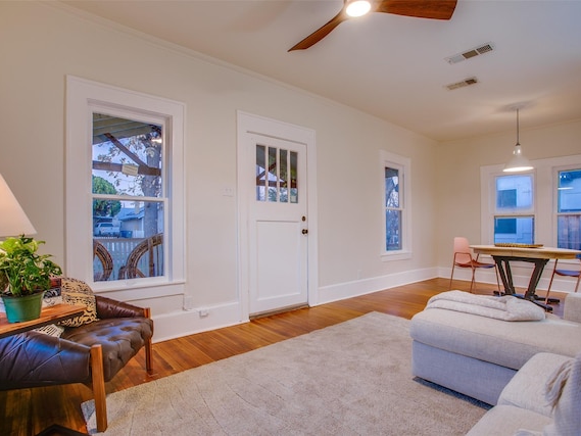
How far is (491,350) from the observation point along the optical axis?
5.55 ft

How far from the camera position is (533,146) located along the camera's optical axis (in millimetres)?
5448

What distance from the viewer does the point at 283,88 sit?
375 cm

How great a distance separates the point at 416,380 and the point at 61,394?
2.21 metres

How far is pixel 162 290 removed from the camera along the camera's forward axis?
2.73 m

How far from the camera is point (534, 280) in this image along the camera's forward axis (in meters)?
4.07

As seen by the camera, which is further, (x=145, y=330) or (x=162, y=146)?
(x=162, y=146)

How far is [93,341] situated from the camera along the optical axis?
1637mm

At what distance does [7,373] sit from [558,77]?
538 centimetres

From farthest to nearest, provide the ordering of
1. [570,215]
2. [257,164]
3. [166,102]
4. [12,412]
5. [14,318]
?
[570,215] → [257,164] → [166,102] → [12,412] → [14,318]

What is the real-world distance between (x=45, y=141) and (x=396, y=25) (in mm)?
2913

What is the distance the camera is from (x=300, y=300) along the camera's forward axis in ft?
12.7

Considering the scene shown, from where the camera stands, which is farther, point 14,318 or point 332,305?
point 332,305

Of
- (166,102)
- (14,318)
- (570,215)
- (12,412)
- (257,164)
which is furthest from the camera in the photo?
(570,215)

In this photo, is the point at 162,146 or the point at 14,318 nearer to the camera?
the point at 14,318

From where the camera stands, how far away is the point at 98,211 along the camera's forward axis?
8.38ft

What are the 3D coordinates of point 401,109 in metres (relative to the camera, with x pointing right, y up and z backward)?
(1.63, 1.59, -4.67)

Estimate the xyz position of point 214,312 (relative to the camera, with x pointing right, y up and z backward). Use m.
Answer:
(-0.75, -0.94, -3.06)

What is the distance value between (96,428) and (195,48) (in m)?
3.02

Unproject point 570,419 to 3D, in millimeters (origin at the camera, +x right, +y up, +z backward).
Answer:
(596, -430, -697)

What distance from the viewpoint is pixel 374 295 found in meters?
4.58

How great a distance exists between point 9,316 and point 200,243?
1.76 m

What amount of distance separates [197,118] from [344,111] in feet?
7.62
